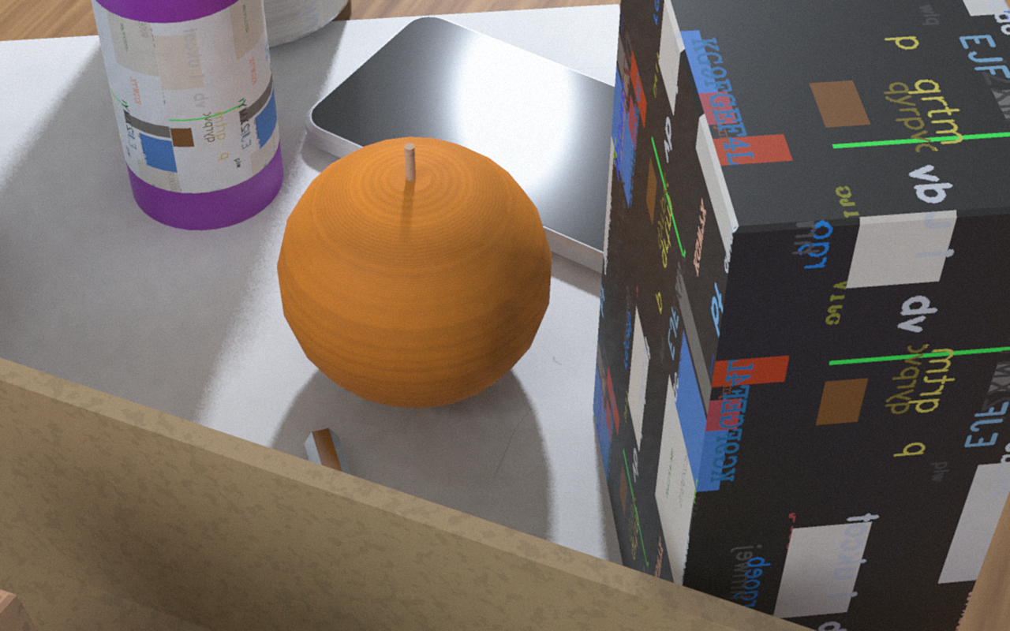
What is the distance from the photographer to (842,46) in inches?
11.26

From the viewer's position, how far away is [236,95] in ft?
1.505

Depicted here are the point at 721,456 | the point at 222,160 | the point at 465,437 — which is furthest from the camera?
the point at 222,160

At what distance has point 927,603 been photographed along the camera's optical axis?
13.32 inches

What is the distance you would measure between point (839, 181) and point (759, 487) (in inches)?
2.65

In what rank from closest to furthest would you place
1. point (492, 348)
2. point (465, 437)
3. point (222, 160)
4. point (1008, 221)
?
point (1008, 221) < point (492, 348) < point (465, 437) < point (222, 160)

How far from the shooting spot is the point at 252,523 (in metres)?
0.348

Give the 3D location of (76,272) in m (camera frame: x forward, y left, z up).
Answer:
(0.476, 0.124, 0.012)

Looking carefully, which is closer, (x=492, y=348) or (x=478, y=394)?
(x=492, y=348)

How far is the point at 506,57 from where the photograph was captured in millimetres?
532

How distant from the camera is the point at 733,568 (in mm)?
321

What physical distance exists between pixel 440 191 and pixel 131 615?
12.6 cm

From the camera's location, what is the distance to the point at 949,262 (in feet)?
0.868

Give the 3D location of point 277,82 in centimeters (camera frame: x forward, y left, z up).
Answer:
(53.6, 7.4, 7.6)

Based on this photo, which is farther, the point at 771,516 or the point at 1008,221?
the point at 771,516

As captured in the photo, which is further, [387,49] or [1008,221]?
[387,49]

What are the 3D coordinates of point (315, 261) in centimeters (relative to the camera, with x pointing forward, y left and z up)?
(40.3, 4.6, 1.3)

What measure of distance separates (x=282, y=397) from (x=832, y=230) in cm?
22.0

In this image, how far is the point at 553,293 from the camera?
0.471 metres

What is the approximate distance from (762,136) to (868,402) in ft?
0.174

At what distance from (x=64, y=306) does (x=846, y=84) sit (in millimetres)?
264

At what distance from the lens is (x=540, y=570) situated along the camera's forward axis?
1.043ft

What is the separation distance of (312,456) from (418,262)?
2.47 inches
